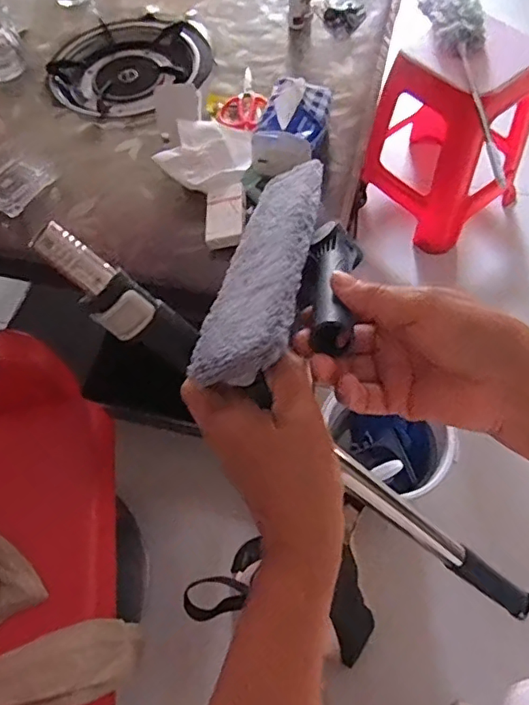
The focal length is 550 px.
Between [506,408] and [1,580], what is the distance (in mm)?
835

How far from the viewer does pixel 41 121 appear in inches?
36.41

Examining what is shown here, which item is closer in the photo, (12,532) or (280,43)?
(12,532)

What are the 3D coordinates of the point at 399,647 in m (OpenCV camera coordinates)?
(0.279, 0.607, 1.137)

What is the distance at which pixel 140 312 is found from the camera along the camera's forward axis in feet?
0.922

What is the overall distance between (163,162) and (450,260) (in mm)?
1061

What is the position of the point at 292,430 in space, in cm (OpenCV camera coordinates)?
(1.4, 3.8, 27.0)

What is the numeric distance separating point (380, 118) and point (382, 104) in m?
0.043

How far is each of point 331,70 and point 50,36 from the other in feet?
1.890

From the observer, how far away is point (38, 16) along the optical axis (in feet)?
3.458

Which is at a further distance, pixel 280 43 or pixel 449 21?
pixel 449 21

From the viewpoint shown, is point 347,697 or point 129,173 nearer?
point 129,173

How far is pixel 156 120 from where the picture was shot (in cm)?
88.0

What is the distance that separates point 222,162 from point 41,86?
431 millimetres

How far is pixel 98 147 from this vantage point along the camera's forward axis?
0.888m

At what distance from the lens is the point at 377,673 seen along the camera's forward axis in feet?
3.667

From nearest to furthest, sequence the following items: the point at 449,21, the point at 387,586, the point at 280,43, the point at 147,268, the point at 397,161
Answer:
1. the point at 147,268
2. the point at 280,43
3. the point at 387,586
4. the point at 449,21
5. the point at 397,161

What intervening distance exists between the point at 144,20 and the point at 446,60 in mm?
720

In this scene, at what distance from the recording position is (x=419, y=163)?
182.0 centimetres

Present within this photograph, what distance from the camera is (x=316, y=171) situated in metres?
0.447

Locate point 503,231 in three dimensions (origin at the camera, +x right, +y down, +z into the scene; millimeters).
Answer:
(738, -375, 1678)

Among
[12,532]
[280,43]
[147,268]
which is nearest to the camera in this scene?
[147,268]

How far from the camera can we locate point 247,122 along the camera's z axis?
2.905 ft
